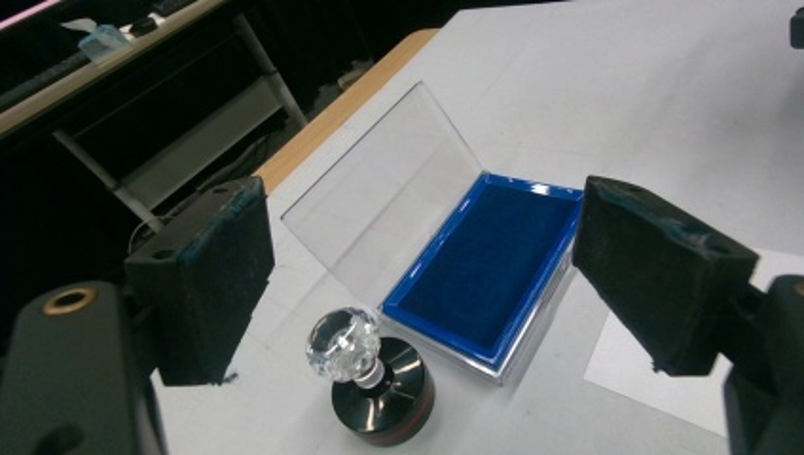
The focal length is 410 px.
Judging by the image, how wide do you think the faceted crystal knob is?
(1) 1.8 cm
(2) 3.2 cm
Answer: (2) 3.2 cm
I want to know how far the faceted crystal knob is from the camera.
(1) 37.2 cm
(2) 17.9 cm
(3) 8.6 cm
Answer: (2) 17.9 cm
